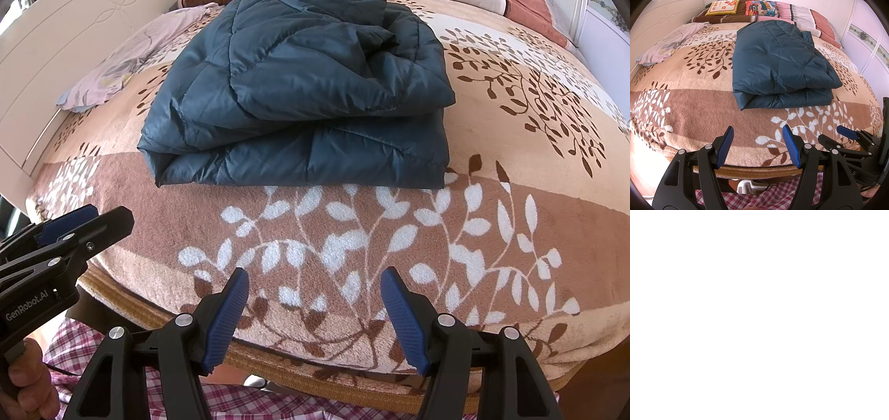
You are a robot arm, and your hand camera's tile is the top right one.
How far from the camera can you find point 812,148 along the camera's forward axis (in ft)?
0.218

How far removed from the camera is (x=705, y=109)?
21.2 centimetres

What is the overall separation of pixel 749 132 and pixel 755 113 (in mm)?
45

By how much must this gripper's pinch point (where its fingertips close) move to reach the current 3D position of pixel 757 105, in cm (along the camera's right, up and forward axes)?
(-0.1, 3.0, 6.3)

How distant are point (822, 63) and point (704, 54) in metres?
0.415

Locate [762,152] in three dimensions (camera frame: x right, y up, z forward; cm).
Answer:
(0.9, -10.2, 18.4)

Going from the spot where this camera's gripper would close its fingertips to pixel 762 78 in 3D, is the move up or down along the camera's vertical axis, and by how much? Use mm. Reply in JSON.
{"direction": "up", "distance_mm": 76}

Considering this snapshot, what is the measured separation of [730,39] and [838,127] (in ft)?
1.844

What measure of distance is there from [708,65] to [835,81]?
1.239ft

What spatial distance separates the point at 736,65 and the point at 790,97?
12.9 centimetres

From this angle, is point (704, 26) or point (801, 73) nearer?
point (801, 73)

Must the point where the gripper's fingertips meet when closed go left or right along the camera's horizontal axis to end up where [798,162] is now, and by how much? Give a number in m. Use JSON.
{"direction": "right", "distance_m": 0.031}

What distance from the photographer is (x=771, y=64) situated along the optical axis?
6.40 inches

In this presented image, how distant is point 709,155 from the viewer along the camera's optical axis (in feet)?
0.208

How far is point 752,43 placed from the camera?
0.190 meters

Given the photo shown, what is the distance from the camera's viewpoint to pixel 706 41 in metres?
0.413

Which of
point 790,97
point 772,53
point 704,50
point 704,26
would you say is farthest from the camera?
point 704,26

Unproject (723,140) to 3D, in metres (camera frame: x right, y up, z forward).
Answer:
(-0.032, -0.035, 0.083)

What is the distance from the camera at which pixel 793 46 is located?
18.2 centimetres

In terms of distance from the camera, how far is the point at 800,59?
0.170 meters

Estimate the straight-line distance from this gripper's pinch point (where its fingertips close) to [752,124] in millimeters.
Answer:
83

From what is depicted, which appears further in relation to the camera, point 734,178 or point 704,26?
point 704,26

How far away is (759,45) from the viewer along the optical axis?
0.187 m

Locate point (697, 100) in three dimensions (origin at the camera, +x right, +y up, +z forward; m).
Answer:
(-0.154, 0.006, 0.220)

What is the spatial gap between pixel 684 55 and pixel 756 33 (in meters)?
0.377

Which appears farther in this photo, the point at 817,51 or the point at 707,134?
the point at 817,51

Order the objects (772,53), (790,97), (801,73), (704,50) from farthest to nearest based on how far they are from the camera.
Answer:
(704,50), (790,97), (772,53), (801,73)
